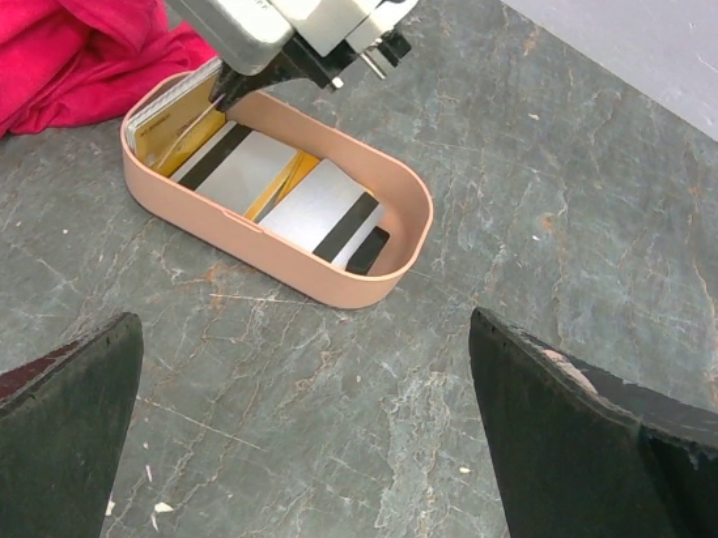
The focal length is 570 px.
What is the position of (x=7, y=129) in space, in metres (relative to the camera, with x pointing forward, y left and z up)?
(0.336, 0.223, 0.088)

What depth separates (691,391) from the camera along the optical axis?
1.301ft

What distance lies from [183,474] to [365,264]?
0.518 feet

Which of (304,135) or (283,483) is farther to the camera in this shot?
(304,135)

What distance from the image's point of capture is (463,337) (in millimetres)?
362

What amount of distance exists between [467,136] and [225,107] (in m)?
0.24

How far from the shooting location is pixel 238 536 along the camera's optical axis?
263mm

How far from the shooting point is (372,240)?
1.186 ft

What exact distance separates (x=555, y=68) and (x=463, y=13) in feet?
0.35

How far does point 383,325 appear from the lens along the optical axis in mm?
349

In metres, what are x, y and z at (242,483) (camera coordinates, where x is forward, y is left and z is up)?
(0.275, 0.058, -0.105)

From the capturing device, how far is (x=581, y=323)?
1.310 feet

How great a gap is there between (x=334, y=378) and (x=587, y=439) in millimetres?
239

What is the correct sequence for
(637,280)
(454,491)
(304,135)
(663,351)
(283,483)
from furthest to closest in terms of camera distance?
(637,280)
(663,351)
(304,135)
(454,491)
(283,483)

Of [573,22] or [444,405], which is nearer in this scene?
[444,405]

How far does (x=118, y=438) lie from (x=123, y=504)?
0.509ft

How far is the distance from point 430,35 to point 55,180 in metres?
0.37

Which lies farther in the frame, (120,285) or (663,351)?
(663,351)

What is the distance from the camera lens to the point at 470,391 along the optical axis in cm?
34.3

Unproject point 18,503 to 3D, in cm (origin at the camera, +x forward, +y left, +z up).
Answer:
(8.2, 5.2, -3.6)

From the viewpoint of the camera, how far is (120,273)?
312 mm

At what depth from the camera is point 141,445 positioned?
0.881 ft

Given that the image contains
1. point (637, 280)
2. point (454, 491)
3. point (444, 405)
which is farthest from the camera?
point (637, 280)
